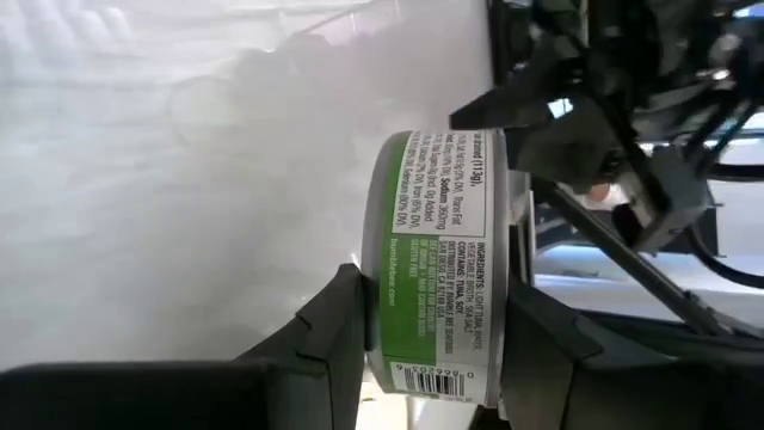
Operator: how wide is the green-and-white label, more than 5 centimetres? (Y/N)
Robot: N
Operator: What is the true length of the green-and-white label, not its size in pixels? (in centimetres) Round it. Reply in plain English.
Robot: Approximately 7 centimetres.
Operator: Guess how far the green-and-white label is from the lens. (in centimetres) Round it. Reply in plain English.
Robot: I'd estimate 9 centimetres.
